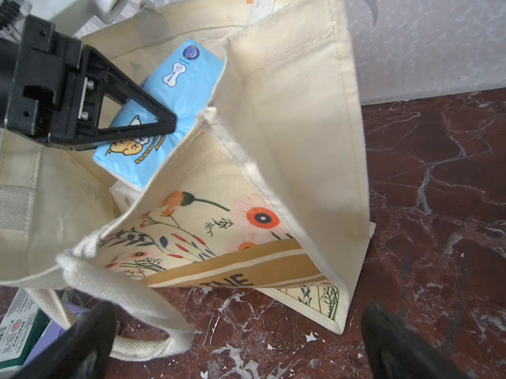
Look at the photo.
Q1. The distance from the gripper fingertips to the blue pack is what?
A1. 185 millimeters.

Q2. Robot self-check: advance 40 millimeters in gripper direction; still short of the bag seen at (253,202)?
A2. Yes.

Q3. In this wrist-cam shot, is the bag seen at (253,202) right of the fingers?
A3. Yes.

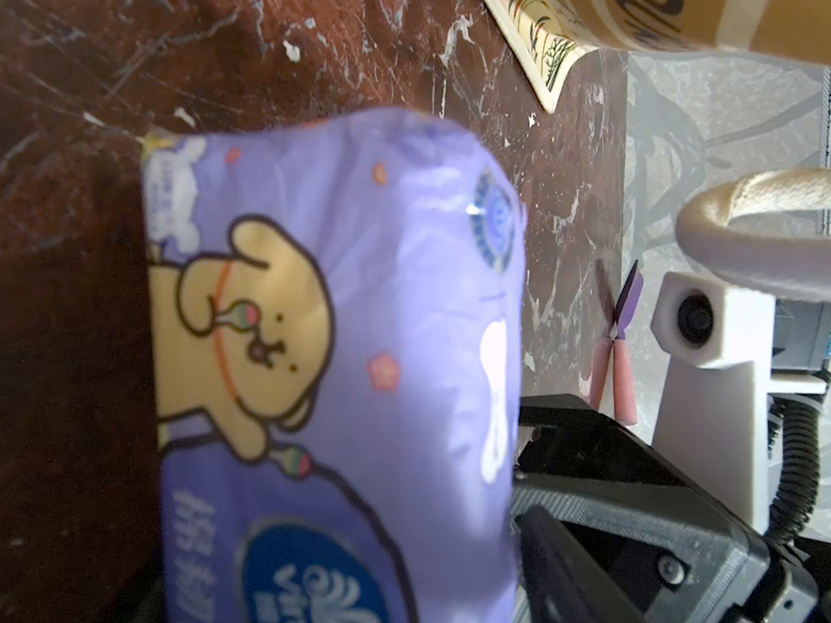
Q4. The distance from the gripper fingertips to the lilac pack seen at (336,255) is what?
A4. 64 millimeters.

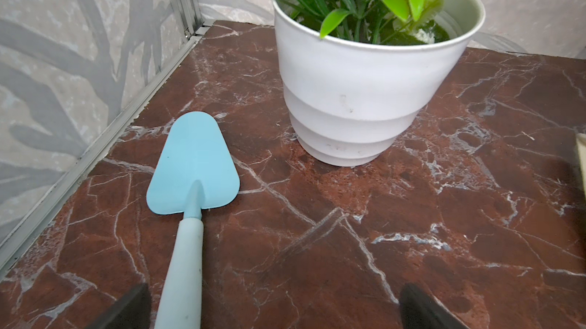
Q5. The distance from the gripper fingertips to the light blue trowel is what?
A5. 132 millimeters.

